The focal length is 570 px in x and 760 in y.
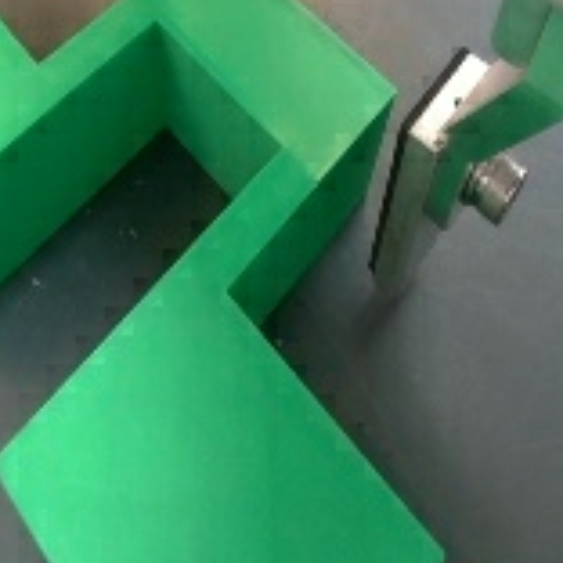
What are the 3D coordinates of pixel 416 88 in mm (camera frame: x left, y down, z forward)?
(-40, -43, 170)

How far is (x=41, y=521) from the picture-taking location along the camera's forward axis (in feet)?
0.288

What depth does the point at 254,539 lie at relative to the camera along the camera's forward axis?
9.0 cm

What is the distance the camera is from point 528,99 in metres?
0.098

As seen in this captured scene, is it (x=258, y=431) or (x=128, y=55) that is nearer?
(x=258, y=431)

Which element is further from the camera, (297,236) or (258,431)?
(297,236)

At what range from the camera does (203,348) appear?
10.1cm

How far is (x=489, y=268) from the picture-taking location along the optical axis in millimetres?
148

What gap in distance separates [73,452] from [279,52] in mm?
79

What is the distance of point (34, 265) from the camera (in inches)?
5.41

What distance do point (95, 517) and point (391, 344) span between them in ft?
0.251

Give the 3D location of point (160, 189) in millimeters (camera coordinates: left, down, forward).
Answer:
(33, -19, 149)

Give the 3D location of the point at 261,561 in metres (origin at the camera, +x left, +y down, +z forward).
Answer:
(0.003, 0.033, 0.089)

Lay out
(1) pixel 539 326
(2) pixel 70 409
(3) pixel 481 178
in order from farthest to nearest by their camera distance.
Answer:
(1) pixel 539 326 > (3) pixel 481 178 > (2) pixel 70 409

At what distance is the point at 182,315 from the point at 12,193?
1.98 inches

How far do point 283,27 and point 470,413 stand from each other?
8.0 centimetres

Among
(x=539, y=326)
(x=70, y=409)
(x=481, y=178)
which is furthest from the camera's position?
(x=539, y=326)

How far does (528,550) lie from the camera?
123 millimetres

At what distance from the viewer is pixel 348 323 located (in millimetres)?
139

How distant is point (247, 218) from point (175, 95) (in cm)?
4.7

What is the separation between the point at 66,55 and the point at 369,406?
0.302 ft

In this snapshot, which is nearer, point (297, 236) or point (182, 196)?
point (297, 236)

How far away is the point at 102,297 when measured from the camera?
0.136 metres
